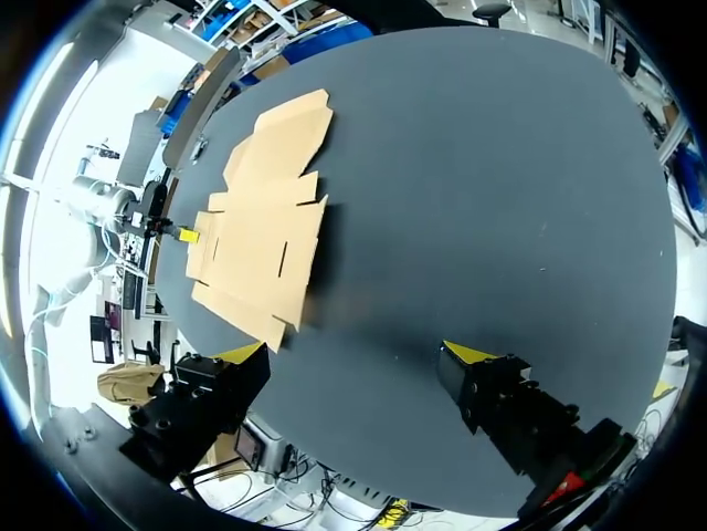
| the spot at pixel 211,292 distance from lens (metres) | 0.358 |
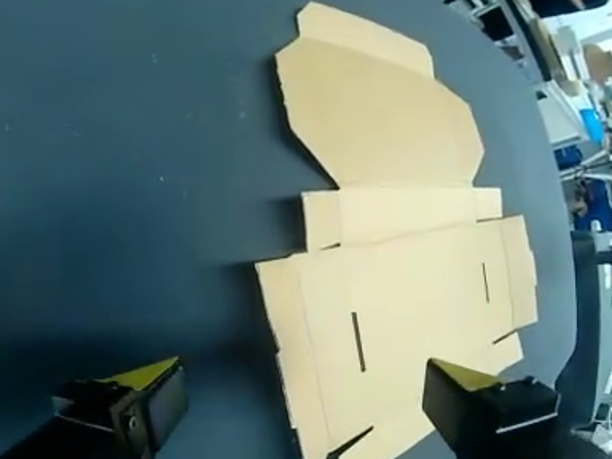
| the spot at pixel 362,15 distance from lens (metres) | 0.307 |
